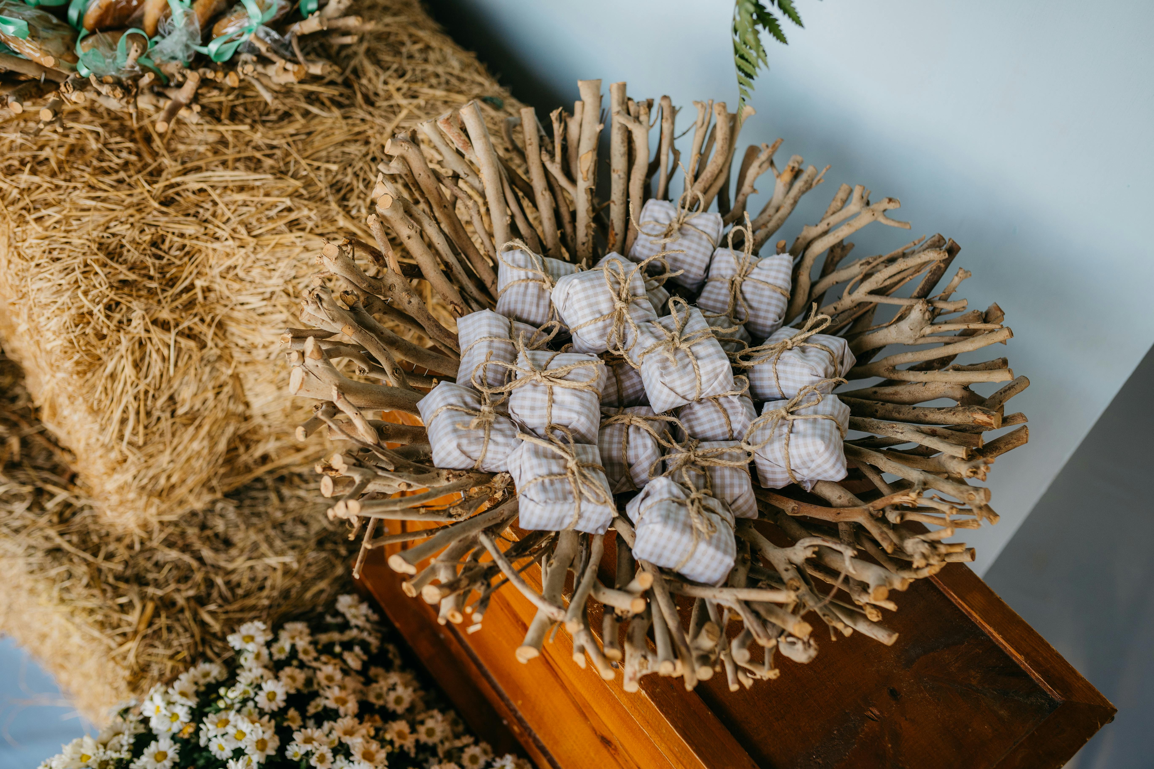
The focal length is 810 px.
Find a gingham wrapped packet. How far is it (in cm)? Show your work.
Pixel: (795, 362)
Opposite edges: (746, 373), (851, 352)
Apparent size = √((851 − 746)² + (373 − 352)²) = 107 px
True size ≈ 7.0 cm
Depth = focal length × true size / apparent size = 810 × 7.0 / 107 = 53.0 cm
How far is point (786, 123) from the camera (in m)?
0.71
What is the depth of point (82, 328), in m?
0.68
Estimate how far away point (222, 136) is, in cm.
71.3
